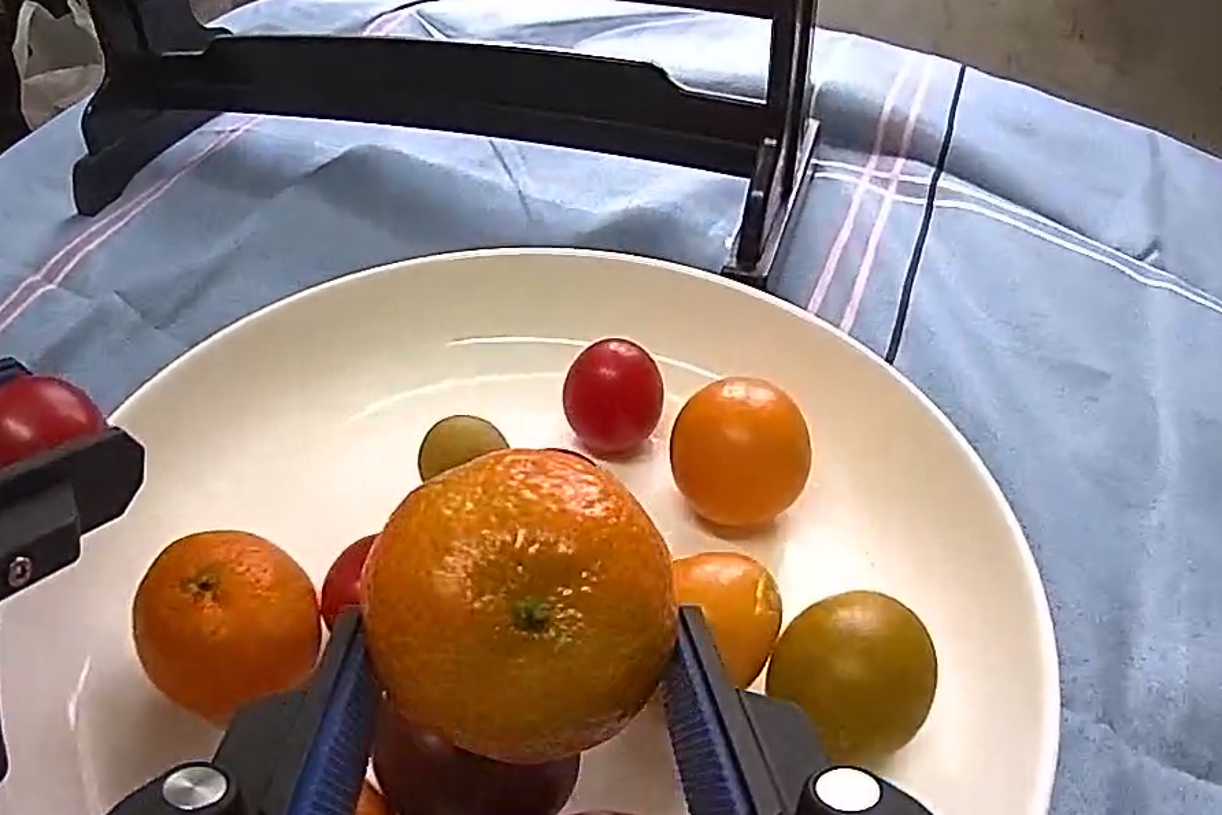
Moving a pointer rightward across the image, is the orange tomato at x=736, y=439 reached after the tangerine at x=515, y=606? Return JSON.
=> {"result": "yes"}
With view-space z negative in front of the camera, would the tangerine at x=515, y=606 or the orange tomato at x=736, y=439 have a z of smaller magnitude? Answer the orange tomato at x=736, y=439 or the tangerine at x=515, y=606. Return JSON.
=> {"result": "the tangerine"}
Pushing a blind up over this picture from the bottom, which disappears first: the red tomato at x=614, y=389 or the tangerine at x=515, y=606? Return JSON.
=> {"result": "the tangerine"}
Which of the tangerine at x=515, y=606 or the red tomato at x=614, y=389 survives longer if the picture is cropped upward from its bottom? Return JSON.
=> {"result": "the red tomato"}
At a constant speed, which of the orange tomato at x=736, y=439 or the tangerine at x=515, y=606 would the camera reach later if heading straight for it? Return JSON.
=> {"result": "the orange tomato"}
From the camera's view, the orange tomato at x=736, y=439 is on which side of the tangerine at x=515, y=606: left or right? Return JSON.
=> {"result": "right"}
